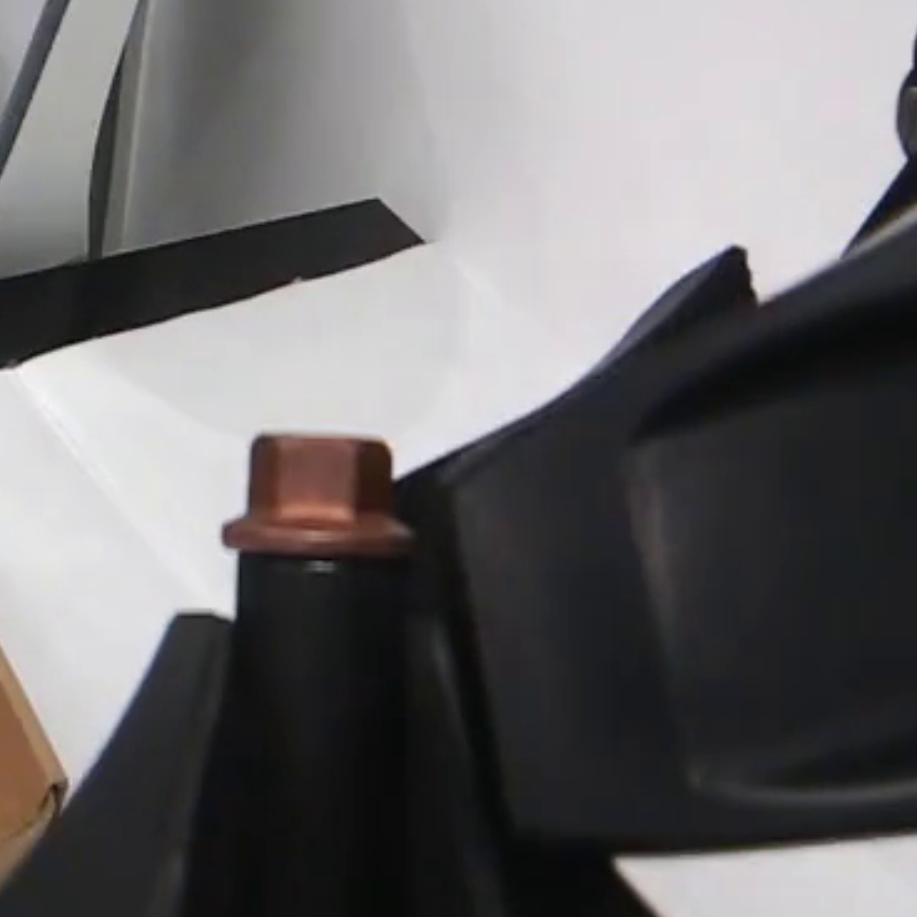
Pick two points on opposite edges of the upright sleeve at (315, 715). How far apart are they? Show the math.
Real span ≈ 1.4 cm
Edge pixels: (230, 715), (402, 715)
Span in pixels = 402 - 230 = 172 px
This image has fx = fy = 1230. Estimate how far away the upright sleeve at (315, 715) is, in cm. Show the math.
Depth = focal length · real span / span in pixels = 1230 · 1.4 / 172 = 10.0 cm
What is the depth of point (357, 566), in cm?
10.1
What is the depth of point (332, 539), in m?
0.10
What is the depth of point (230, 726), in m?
0.10
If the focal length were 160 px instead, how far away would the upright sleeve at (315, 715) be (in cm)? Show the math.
Depth = focal length · real span / span in pixels = 160 · 1.4 / 172 = 1.3 cm
